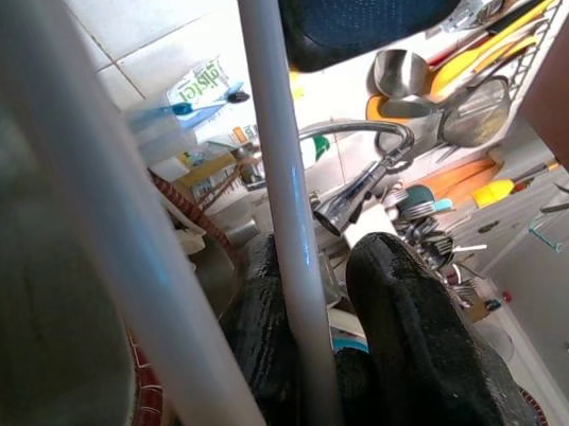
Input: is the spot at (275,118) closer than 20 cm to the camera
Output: yes
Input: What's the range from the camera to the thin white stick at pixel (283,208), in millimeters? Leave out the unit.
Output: 70
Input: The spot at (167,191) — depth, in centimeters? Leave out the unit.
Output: 61
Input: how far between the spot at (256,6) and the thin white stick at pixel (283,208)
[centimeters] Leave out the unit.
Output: 3
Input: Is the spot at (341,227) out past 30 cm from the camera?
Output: yes
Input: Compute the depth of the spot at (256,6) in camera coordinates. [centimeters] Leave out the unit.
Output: 7
